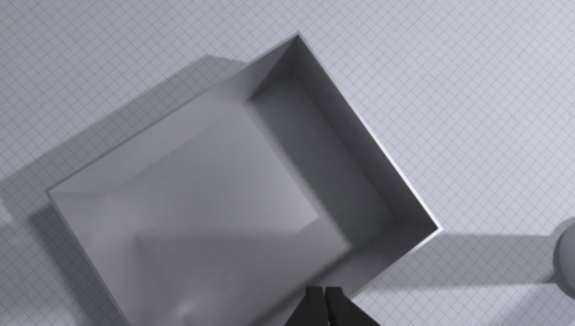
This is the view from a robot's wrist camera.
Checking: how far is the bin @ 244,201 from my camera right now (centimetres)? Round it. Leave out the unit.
29
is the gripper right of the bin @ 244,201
yes
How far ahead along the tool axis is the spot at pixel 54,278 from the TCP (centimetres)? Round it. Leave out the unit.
16
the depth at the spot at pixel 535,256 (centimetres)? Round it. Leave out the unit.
30
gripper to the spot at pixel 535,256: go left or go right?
right
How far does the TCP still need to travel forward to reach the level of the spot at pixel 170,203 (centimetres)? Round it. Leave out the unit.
18
